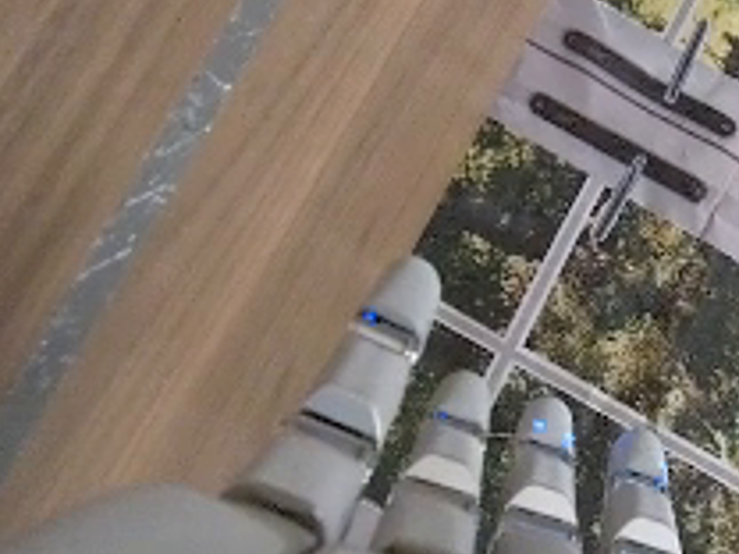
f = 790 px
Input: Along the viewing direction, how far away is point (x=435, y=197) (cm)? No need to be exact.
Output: 52 cm
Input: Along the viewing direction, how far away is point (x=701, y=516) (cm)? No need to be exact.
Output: 44 cm
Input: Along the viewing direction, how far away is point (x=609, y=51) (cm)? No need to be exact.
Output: 52 cm
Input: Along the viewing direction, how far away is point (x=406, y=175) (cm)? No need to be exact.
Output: 45 cm
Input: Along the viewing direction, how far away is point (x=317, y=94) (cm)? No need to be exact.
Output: 33 cm
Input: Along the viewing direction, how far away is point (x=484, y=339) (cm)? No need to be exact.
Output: 50 cm
